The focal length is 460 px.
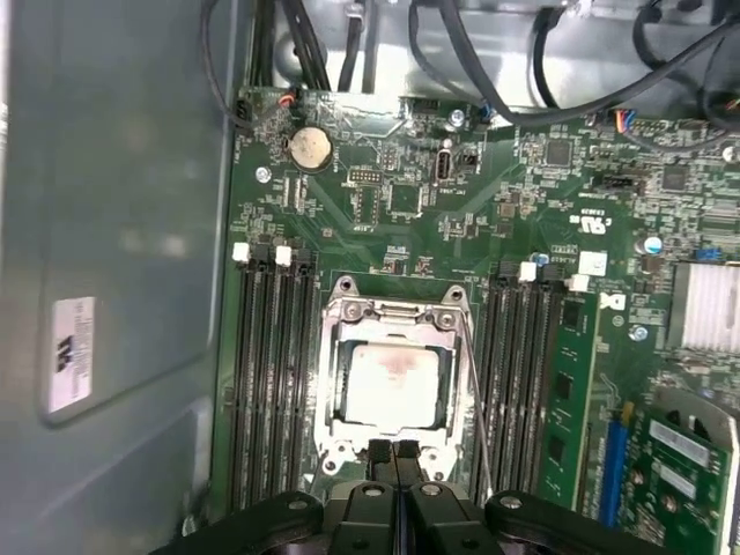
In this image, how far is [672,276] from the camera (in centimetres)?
22.6

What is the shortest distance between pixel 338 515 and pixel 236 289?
14.9cm

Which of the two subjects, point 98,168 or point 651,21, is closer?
point 98,168

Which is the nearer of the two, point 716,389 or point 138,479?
point 138,479

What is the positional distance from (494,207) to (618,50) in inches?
4.23

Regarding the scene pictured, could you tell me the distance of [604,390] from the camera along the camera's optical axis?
0.230 meters

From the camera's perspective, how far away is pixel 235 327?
0.770ft

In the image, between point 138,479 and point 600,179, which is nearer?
point 138,479

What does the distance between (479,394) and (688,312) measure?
0.108m

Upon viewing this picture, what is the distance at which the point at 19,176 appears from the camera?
0.321 feet

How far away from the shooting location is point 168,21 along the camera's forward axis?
159mm

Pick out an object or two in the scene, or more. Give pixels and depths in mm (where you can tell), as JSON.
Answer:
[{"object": "cpu cover", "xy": [338, 348], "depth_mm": 229}, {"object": "thin wire locking lever", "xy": [476, 405]}]

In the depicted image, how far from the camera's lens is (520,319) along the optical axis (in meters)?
0.227

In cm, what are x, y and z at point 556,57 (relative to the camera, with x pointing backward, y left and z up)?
(-23.6, -9.9, 11.7)

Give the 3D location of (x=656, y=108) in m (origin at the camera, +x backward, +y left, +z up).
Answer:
(-0.233, -0.149, 0.090)

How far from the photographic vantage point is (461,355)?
230 mm

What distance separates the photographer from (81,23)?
0.363 feet

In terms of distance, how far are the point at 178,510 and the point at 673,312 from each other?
258 mm
